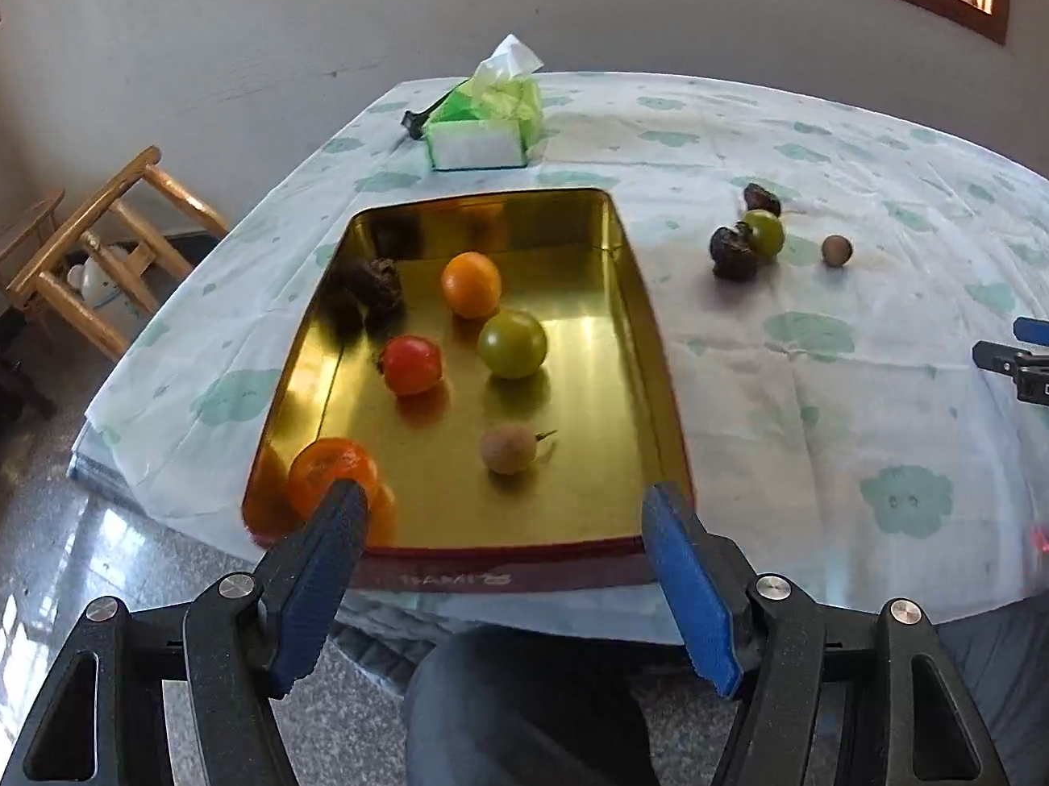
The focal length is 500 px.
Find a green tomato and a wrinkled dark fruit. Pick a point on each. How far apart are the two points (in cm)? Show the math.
Green tomato: at (511, 339), depth ≈ 25.1 cm
Wrinkled dark fruit: at (758, 197), depth ≈ 34.4 cm
Gap across the image ≈ 23.2 cm
Depth gap = 34.4 − 25.1 = 9.3 cm
Total distance = √(gap across the image² + depth gap²) = √(23.2² + 9.3²) = 25.0 cm
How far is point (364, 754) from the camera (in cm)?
57.7
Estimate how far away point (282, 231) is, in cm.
41.8
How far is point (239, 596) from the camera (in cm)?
6.7
